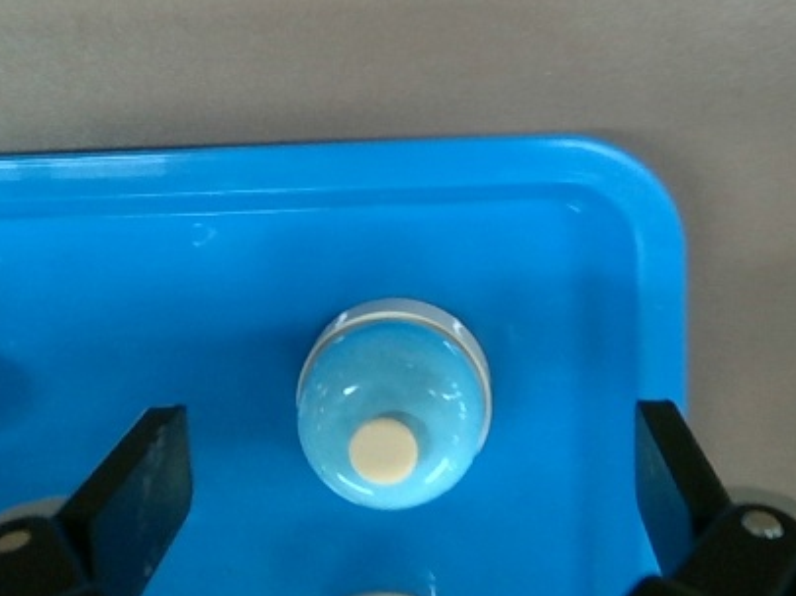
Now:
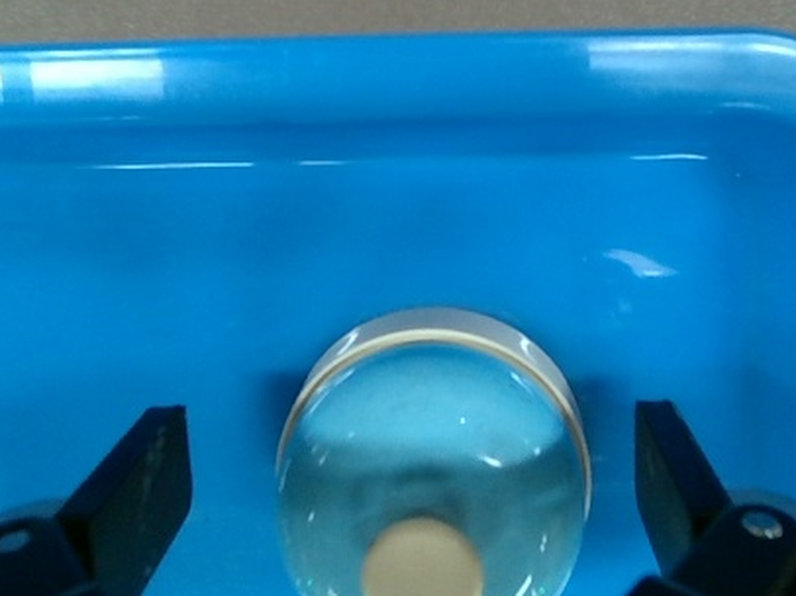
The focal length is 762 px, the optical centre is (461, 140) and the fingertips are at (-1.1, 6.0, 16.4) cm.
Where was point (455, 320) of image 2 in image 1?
[405, 305]
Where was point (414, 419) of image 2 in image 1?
[379, 364]
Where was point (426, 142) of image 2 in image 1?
[381, 195]
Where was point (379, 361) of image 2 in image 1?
[358, 332]
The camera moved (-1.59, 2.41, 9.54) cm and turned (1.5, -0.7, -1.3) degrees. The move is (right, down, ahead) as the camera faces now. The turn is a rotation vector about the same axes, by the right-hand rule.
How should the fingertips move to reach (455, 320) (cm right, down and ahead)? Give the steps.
Same point in image 1: (405, 305)
Lens distortion: small
Without the rotation = (405, 305) rotated by (-1.5, 0.7, 1.3) degrees = (410, 325)
Disparity in x = 410 - 455 = -45 px
Pixels from centre = 410 - 461 = -51 px
Depth = (focal length · move right - pixels from centre · move ahead) / disparity = (762 · (-1.59) - (-51) · 9.54) / (-45) = (-1211.58 - (-486.54)) / (-45) = -725.04 / (-45) = 16.1 cm
Right of the camera = (x - centre x) · depth / focal length = (455 - 461) · 16.1 / 762 = -0.1 cm
Down from the camera = (y - centre y) · depth / focal length = (320 - 140) · 16.1 / 762 = 3.8 cm
Offset = (right, down, depth) - fingertips = (-0.1, 3.8, 16.1) - (-1.1, 6.0, 16.4) = (1.0, -2.2, -0.3) cm
Between the fingers? no
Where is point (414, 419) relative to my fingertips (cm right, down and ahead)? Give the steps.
Same point in image 1: (379, 364)
Lens distortion: small
Without the rotation = (379, 364) rotated by (-1.5, 0.7, 1.3) degrees = (382, 384)
Disparity in y = 384 - 419 = -35 px
Pixels from centre = 384 - 140 = 244 px
Depth = (focal length · move down - pixels from centre · move ahead) / disparity = (762 · 2.41 - 244 · 9.54) / (-35) = (1836.42 - 2327.76) / (-35) = -491.34 / (-35) = 14.0 cm
Right of the camera = (x - centre x) · depth / focal length = (414 - 461) · 14.0 / 762 = -0.9 cm
Down from the camera = (y - centre y) · depth / focal length = (419 - 140) · 14.0 / 762 = 5.1 cm
Offset = (right, down, depth) - fingertips = (-0.9, 5.1, 14.0) - (-1.1, 6.0, 16.4) = (0.2, -0.9, -2.4) cm
Between the fingers? maybe
